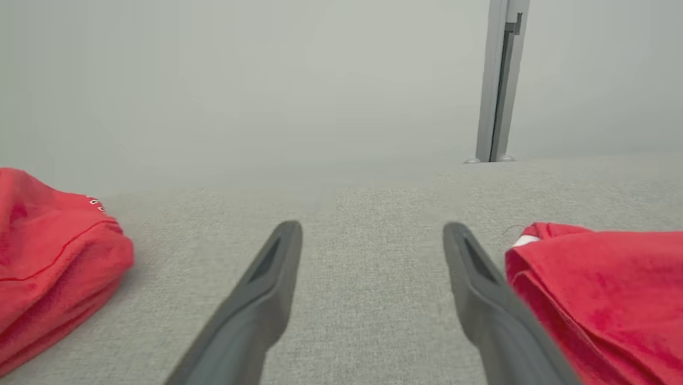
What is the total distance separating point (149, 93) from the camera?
27.75 inches

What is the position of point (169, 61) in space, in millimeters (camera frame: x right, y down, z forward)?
(-294, -226, 675)

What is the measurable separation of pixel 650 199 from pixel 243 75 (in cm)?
62.4

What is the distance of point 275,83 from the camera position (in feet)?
2.229

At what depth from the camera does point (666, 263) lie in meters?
0.187

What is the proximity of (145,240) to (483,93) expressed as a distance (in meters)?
0.582

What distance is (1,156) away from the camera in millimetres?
787

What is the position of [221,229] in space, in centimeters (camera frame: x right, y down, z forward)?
(-10.7, 3.4, 34.4)

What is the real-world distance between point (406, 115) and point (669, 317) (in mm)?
565

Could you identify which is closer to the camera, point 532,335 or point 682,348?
point 532,335

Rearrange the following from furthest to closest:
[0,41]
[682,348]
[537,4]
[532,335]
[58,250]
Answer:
[0,41]
[537,4]
[58,250]
[682,348]
[532,335]

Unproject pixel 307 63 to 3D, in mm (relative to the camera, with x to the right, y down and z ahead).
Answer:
(-58, -223, 660)

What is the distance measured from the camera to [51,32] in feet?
2.179

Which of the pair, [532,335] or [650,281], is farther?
[650,281]

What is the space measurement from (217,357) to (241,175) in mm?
730

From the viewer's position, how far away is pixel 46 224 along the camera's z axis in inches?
11.21

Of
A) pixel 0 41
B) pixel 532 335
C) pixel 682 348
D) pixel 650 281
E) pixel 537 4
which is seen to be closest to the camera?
pixel 532 335

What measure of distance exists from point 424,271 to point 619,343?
4.93 inches

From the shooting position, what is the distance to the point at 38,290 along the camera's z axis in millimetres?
232

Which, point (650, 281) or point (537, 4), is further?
point (537, 4)

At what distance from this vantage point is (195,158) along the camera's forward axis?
0.761 m

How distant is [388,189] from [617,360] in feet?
0.838

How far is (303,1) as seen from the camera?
2.014 ft
